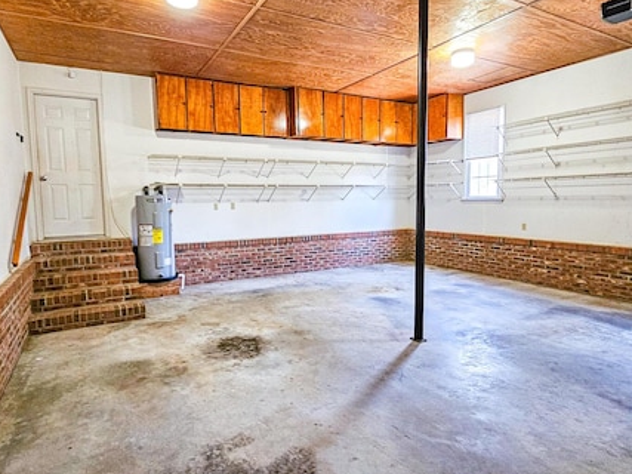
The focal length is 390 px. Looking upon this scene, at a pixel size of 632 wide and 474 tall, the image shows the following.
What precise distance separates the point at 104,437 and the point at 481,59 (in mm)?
5987

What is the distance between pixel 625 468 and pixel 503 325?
88.6 inches

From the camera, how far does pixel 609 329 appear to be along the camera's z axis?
4028 millimetres

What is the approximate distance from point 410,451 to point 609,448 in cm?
105

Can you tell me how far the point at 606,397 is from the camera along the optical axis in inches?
105

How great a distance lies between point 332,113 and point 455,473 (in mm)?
6213

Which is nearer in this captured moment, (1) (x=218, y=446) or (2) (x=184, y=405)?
(1) (x=218, y=446)

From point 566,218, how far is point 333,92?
4277 millimetres

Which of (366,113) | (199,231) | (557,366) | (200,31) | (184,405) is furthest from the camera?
(366,113)

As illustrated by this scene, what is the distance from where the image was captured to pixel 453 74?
6126 millimetres

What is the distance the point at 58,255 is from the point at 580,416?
5.46 m

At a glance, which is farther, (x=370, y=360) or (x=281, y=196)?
(x=281, y=196)

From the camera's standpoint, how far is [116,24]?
4.07m

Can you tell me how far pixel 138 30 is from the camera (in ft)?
13.8

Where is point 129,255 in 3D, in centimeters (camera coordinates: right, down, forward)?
(-251, 24, 516)

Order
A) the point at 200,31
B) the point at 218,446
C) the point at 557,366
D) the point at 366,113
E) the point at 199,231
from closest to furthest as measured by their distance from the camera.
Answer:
the point at 218,446 < the point at 557,366 < the point at 200,31 < the point at 199,231 < the point at 366,113

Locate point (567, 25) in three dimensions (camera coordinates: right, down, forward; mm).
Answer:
(2759, -2329, 4406)

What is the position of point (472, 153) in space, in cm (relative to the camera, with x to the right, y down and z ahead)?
(283, -153, 722)

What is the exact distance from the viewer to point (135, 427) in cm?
230

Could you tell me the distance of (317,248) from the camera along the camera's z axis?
7.54 meters

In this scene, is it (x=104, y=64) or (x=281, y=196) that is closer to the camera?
(x=104, y=64)

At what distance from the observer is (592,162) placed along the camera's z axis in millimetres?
5499

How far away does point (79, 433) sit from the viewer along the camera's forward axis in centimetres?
224
